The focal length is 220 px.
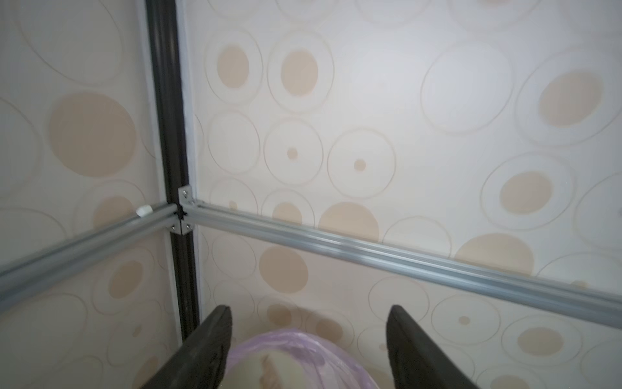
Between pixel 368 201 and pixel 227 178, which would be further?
pixel 227 178

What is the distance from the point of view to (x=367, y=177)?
0.343 meters

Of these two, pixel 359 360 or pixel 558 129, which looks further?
pixel 359 360

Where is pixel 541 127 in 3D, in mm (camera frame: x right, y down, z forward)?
(290, -77, 270)

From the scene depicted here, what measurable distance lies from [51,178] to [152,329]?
1.100ft

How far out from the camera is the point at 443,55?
0.898 feet

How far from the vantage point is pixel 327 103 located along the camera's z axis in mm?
325

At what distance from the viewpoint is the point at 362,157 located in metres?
0.335

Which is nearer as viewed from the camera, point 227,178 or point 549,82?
point 549,82

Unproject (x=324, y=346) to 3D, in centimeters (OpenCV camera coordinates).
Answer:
(2.5, 21.6, 33.1)

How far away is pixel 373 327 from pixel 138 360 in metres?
0.463

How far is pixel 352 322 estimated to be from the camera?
17.37 inches

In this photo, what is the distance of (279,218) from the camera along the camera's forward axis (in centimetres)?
40.8

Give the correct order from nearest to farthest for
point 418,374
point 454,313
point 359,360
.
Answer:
point 418,374
point 454,313
point 359,360

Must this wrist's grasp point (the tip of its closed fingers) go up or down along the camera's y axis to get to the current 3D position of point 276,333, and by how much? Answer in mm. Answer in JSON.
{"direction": "down", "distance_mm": 148}

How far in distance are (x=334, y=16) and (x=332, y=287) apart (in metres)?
0.419

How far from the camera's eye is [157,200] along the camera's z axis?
40.4cm

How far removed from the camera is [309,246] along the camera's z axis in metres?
0.376

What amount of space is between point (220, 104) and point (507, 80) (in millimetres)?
408

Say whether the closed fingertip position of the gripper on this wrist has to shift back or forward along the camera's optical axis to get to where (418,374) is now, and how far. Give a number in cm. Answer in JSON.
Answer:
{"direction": "back", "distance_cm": 2.5}

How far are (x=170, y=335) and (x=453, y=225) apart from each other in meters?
0.622

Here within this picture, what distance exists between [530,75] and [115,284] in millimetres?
646

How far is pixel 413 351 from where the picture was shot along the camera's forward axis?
2.78 inches

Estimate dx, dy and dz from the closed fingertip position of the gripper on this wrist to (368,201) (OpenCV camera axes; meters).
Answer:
(0.098, -0.040, 0.260)

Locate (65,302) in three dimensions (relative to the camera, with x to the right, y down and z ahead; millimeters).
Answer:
(-325, 136, 290)

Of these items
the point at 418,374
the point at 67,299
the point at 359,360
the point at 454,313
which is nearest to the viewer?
the point at 418,374

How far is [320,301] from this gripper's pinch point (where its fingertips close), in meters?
0.384
